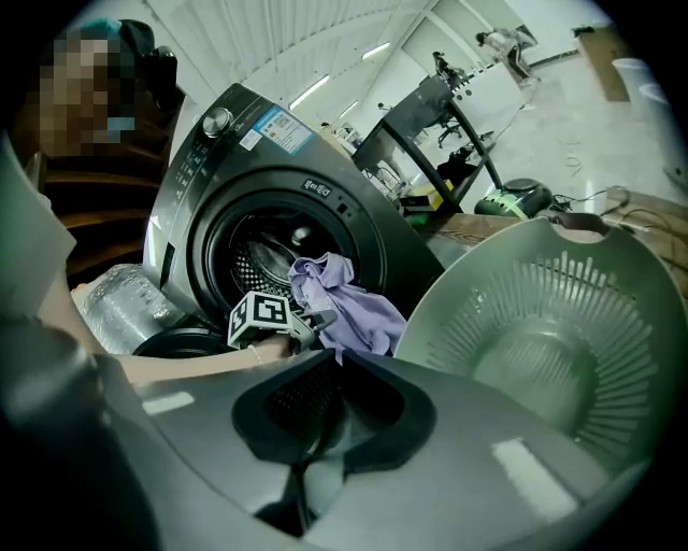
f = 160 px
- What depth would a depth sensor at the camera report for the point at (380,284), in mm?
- Around 392 mm
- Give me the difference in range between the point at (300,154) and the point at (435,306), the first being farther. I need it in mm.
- Around 37 mm
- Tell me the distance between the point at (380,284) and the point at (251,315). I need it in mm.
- Around 291 mm
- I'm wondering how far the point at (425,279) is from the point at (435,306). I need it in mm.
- Around 210 mm
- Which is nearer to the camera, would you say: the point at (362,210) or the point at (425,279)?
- The point at (362,210)
